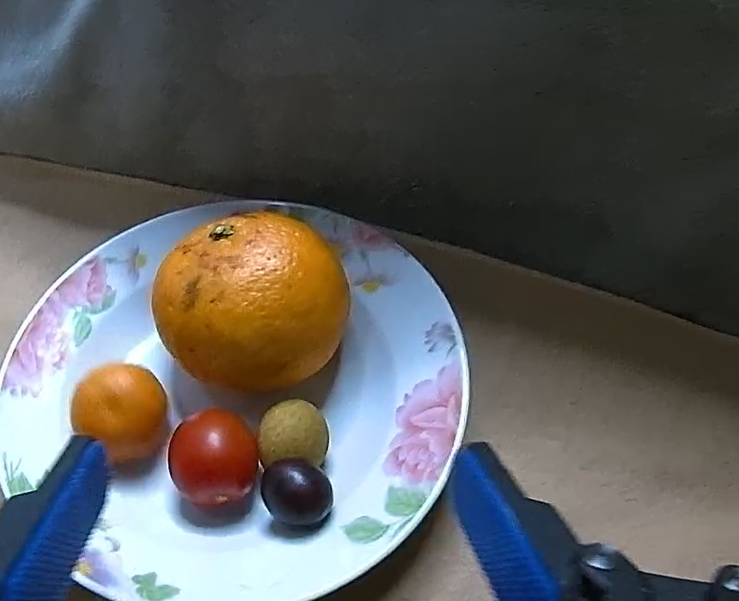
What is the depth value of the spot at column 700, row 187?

about 17 cm

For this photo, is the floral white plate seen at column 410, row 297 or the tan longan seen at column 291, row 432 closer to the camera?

the tan longan

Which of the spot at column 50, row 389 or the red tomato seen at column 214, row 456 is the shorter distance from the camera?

the red tomato seen at column 214, row 456

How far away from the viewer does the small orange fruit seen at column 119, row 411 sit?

about 16 cm

